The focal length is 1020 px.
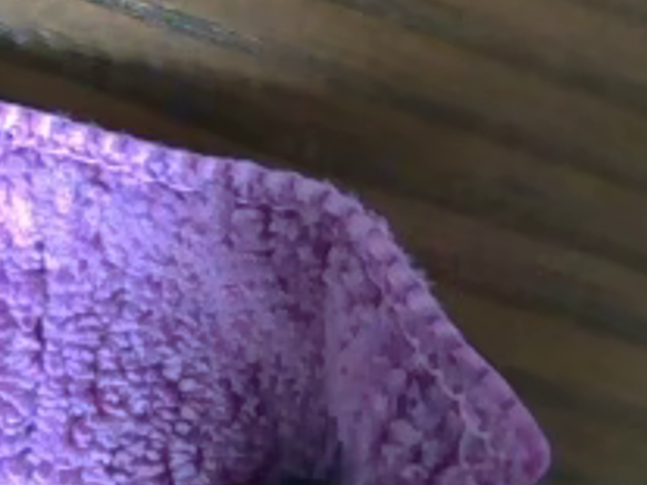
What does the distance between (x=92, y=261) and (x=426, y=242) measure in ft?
0.100

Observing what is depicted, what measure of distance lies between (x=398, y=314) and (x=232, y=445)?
0.022m

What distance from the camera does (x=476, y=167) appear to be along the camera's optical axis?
0.093 metres

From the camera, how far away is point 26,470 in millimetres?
95

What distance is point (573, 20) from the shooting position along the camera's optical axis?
91 mm

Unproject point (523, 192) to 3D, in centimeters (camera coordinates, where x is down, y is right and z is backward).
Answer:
(-0.5, 1.8, -9.3)

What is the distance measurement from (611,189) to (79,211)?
0.048m

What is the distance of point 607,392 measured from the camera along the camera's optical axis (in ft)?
0.319

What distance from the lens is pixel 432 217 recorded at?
0.308 feet

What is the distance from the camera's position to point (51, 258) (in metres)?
0.091

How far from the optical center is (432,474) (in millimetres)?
84

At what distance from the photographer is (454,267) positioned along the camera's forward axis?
3.72 inches

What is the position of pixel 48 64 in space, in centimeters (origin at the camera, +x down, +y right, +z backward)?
(-1.6, -2.5, -9.0)

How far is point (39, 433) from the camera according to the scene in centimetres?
9.4

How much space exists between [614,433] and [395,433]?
0.025m

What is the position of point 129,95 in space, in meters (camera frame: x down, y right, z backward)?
(-0.013, -0.018, -0.091)

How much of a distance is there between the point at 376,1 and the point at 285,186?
1.8cm

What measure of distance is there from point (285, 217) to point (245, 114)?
0.011 meters
